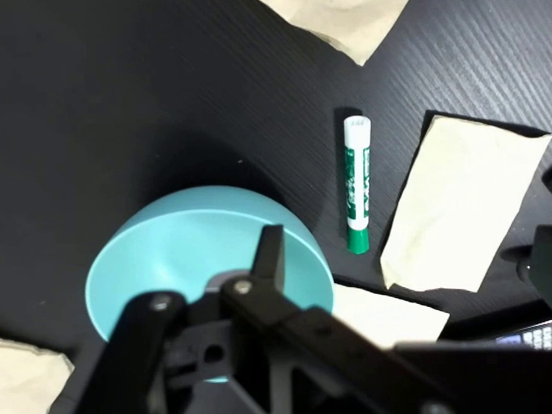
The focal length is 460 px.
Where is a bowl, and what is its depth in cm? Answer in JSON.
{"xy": [187, 240], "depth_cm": 36.8}
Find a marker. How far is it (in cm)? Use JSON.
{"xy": [357, 123], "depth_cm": 32.0}
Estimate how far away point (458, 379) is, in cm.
8.6
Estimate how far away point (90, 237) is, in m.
0.361
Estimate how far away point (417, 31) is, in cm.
30.0
